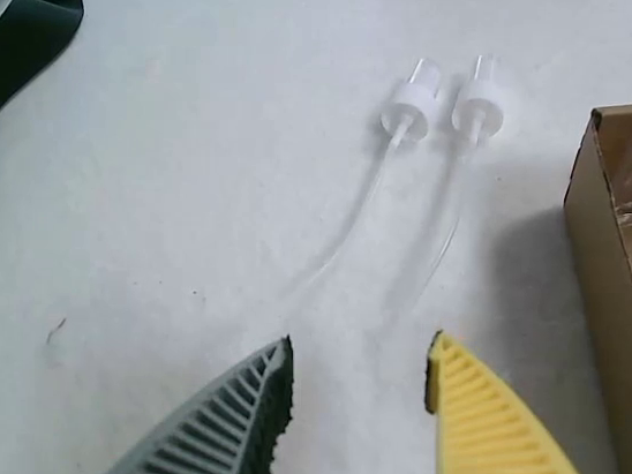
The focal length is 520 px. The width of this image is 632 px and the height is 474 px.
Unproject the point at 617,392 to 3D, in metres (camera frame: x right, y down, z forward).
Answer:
(0.099, 0.051, 0.167)

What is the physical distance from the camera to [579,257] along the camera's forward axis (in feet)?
0.673

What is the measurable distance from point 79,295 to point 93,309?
0.012 metres

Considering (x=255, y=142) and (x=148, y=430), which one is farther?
(x=255, y=142)

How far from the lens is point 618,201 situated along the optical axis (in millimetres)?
216

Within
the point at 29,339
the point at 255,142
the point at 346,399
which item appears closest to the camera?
the point at 346,399

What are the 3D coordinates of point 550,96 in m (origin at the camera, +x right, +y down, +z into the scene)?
(0.121, -0.073, 0.269)

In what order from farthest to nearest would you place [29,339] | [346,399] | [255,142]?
[255,142]
[29,339]
[346,399]

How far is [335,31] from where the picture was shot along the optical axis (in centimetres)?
33.1

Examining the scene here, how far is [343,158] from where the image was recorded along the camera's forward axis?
26.8 cm

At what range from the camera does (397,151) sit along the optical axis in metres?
0.265

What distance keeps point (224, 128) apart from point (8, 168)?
127mm

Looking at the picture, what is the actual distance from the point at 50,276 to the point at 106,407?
0.260 feet

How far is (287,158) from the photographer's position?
10.81 inches

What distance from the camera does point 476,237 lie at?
22.8 centimetres

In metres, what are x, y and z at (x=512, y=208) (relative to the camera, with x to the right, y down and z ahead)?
(0.089, -0.013, 0.233)

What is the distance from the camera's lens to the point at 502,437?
0.087 m

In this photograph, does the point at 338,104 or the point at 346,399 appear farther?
the point at 338,104

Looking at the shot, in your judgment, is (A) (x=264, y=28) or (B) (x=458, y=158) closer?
(B) (x=458, y=158)

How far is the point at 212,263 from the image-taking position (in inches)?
9.58

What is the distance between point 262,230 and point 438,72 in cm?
13.6

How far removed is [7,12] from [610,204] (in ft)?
1.160

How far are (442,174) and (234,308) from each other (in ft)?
0.383
